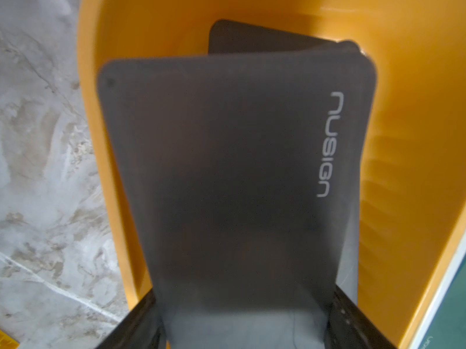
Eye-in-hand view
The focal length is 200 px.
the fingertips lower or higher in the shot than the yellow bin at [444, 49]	lower
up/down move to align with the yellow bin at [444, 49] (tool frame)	up by 10 centimeters
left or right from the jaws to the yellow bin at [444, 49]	right
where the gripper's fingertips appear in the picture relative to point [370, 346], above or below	above
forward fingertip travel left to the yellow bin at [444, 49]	4 centimeters
